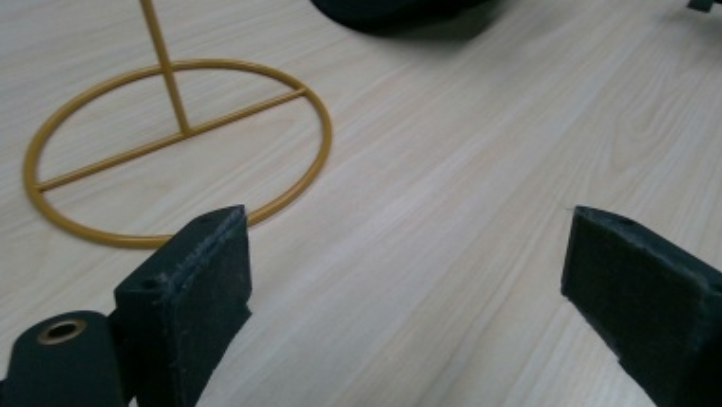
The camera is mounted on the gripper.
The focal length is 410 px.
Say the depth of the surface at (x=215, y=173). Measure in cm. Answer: 22.0 centimetres
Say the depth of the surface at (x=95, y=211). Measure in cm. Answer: 20.0 centimetres
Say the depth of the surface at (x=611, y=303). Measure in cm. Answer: 8.1 centimetres
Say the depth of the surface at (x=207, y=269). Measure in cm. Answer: 7.7 centimetres
